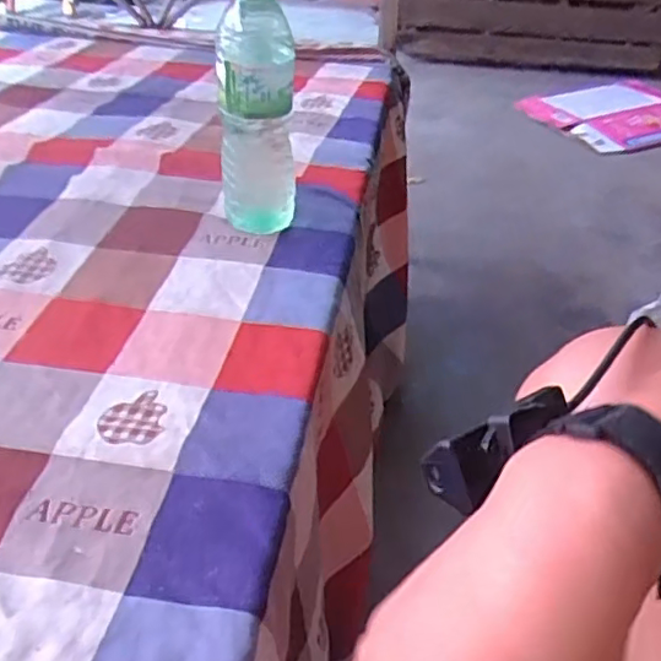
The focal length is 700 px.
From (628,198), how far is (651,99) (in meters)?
0.616

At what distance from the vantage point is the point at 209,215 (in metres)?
0.645

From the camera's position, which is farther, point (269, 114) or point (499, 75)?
point (499, 75)

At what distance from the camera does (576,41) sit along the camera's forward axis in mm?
2134

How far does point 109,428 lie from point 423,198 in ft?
3.811

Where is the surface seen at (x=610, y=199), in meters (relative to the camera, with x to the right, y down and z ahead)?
(0.648, -0.304, 1.601)

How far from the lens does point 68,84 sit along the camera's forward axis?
924mm

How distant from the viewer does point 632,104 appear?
79.66 inches

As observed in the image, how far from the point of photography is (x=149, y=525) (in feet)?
1.262

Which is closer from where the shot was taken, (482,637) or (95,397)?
(482,637)

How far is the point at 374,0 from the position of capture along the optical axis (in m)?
2.418

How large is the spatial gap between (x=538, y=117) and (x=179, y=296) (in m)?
1.717

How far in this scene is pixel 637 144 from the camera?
185.9cm

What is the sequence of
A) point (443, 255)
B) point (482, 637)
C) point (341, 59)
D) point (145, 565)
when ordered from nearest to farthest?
point (482, 637) < point (145, 565) < point (341, 59) < point (443, 255)

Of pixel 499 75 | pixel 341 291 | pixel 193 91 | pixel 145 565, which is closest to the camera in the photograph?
pixel 145 565

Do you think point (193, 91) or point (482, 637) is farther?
point (193, 91)

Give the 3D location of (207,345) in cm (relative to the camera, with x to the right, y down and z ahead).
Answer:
(-8.8, 1.1, 50.2)

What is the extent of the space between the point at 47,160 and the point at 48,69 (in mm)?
290

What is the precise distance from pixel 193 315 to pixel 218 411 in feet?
0.360

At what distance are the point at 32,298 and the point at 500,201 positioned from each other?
118.1 cm

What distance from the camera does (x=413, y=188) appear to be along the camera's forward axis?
153.5 centimetres

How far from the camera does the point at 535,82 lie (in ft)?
6.874

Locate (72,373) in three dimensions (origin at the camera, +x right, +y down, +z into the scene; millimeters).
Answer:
(-174, 29, 478)
